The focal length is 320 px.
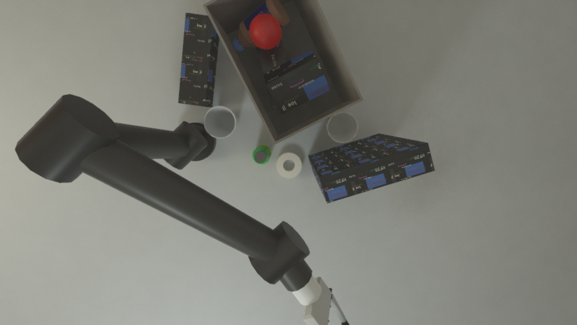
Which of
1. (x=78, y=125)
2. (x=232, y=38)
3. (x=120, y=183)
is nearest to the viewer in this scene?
(x=78, y=125)

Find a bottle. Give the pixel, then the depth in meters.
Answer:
(261, 154), 0.769 meters

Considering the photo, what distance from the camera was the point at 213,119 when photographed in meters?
0.814

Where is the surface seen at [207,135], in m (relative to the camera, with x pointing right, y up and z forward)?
(-0.210, 0.070, 0.830)

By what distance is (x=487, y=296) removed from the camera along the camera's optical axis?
93.8 cm

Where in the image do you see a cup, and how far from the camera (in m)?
(220,122), 0.856 m

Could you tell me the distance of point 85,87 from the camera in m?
0.845

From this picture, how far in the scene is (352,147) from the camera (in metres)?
0.764

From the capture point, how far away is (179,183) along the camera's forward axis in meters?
0.464

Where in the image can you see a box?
(296,81)

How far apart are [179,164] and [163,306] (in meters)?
0.485

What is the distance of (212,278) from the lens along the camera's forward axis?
925 millimetres

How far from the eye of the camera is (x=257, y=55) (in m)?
0.833

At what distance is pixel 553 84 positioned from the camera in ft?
2.790

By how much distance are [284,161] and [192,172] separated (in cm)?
25.7

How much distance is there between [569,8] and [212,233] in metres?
1.035

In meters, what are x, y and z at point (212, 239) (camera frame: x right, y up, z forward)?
(-0.217, -0.219, 0.908)

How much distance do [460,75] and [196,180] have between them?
0.764 meters

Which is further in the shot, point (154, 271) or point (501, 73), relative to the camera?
point (154, 271)

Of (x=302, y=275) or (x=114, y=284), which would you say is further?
(x=114, y=284)
